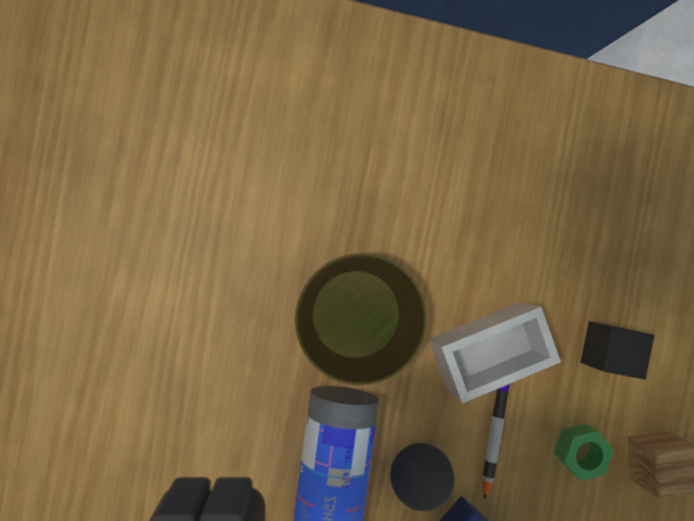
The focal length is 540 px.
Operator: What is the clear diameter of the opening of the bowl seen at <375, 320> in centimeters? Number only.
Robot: 8.1
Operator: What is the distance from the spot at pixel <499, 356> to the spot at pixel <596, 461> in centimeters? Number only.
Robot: 10.3
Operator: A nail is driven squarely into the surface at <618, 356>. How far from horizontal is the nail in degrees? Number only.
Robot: 90
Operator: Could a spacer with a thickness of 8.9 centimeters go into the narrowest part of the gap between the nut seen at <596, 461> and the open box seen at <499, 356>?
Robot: No
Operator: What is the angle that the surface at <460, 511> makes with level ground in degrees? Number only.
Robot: 90
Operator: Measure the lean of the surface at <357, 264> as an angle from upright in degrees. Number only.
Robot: 28
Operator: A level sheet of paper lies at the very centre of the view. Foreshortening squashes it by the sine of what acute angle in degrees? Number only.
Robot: 84
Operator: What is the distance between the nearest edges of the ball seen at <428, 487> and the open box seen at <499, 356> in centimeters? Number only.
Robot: 3.6
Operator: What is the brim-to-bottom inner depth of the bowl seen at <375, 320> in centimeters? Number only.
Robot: 2.6
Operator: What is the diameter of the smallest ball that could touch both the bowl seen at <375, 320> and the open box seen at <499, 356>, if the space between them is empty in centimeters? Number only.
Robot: 1.4
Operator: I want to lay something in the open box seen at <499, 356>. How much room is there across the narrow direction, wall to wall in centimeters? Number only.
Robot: 2.8
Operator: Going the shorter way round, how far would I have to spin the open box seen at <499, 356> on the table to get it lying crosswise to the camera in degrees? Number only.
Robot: 21
